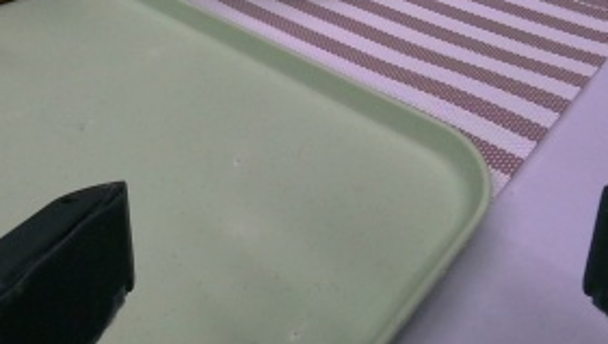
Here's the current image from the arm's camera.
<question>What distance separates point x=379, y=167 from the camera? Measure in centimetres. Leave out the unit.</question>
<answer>18.7</answer>
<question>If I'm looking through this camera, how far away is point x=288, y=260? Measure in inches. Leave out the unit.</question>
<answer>6.4</answer>
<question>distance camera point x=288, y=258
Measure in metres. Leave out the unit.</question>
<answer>0.164</answer>
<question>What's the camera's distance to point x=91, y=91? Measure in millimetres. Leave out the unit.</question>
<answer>234</answer>
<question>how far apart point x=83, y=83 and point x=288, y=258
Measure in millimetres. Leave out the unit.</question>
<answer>151</answer>
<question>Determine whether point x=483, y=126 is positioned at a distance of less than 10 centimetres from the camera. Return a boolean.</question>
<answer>False</answer>
